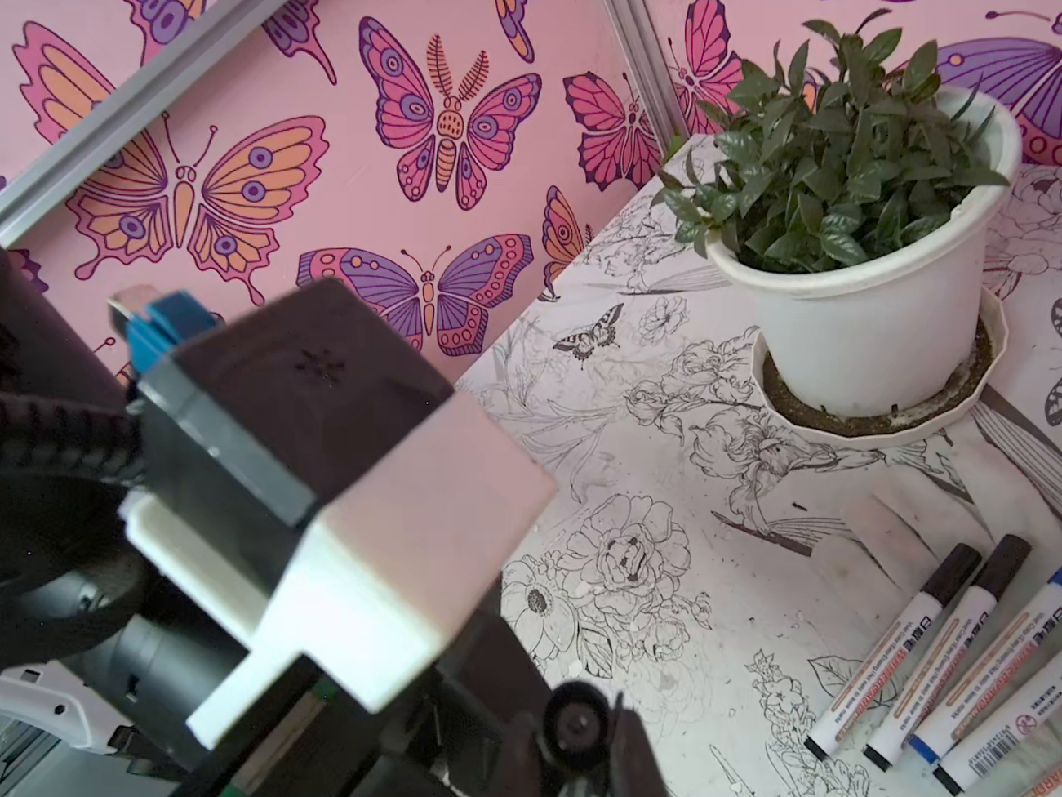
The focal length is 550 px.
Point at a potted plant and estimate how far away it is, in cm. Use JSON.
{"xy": [846, 203], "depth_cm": 30.1}
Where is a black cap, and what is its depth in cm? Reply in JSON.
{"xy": [1010, 554], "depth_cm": 29.4}
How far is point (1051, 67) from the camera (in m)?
0.405
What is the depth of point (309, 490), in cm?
6.2
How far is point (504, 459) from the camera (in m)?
0.078
